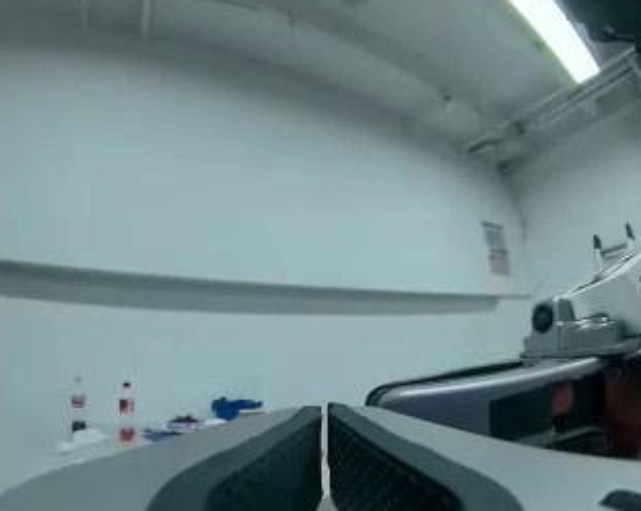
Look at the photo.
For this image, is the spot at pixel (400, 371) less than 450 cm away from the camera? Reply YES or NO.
YES
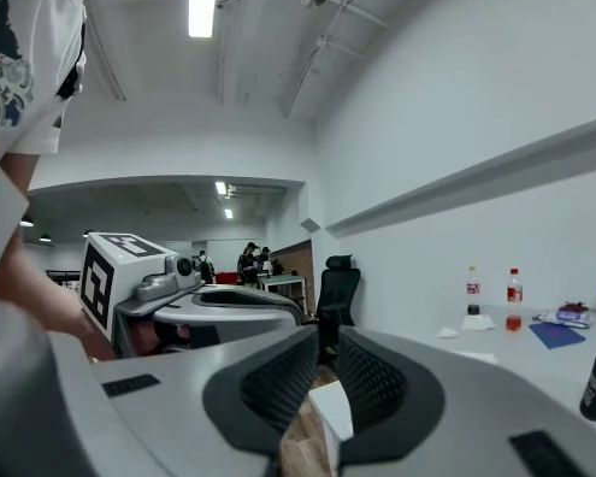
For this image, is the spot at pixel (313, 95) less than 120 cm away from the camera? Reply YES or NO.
NO
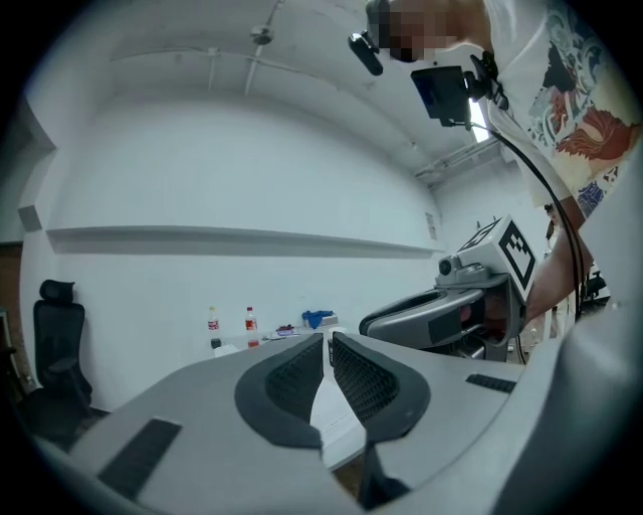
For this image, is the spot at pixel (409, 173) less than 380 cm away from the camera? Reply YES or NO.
YES
